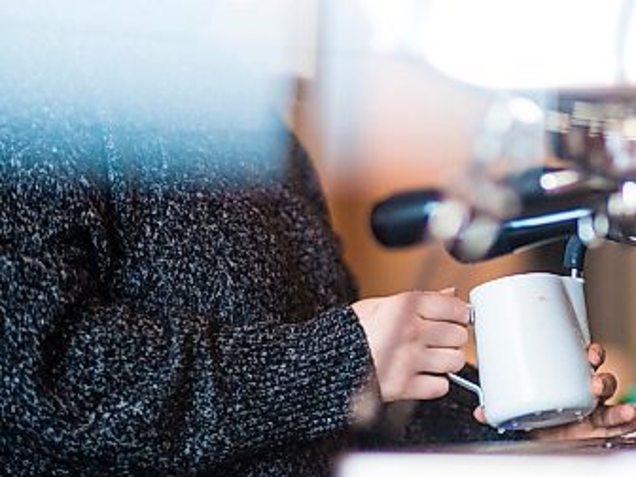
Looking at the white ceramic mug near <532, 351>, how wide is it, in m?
about 0.1 meters
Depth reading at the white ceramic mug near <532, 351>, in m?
about 1.4 meters
